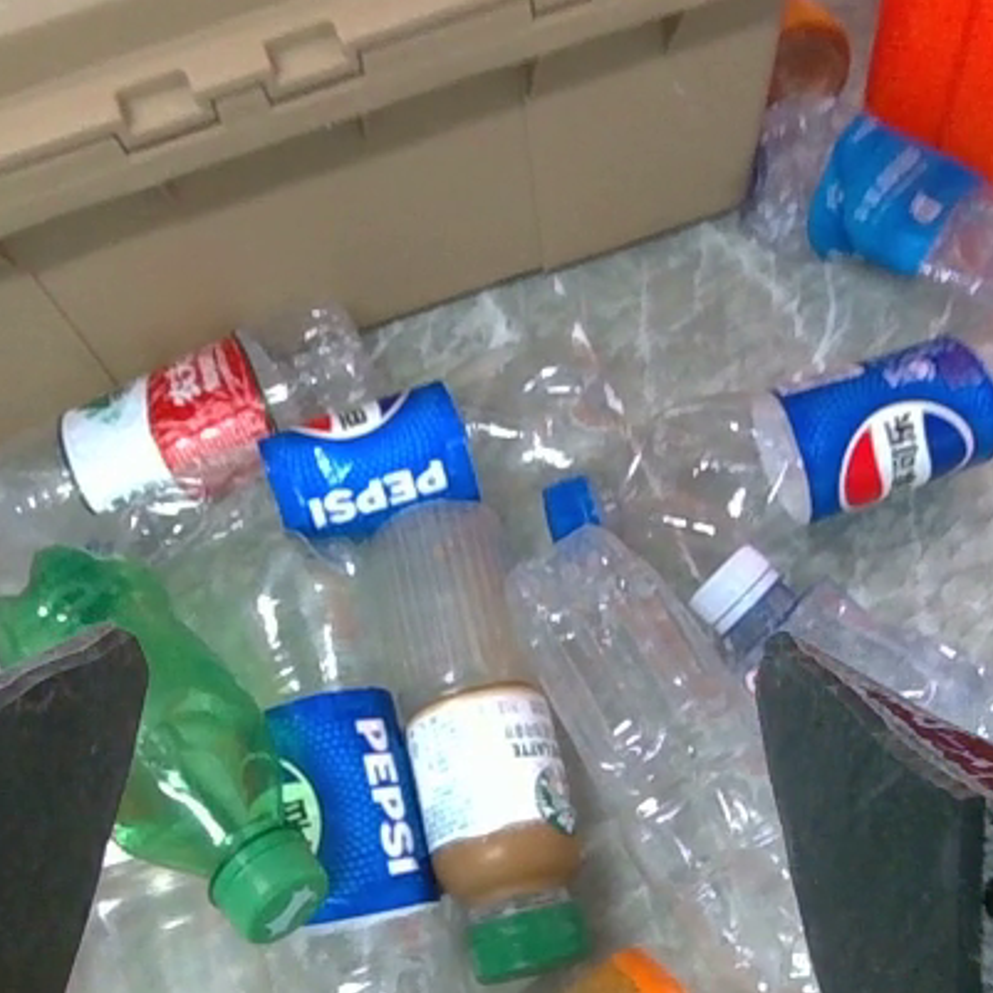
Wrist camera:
Q1. Quick one: is the brown-filled bottle @ x=481, y=734 under 4 inches wide? Answer yes or no.
A1. Yes.

Q2. What's the range from the camera to the green bottle @ x=196, y=820 (inches)?
A2. 12.5 inches.

Q3. How far does the brown-filled bottle @ x=481, y=734 lie from the point of view of this shot (inches)?
A3. 14.4 inches.

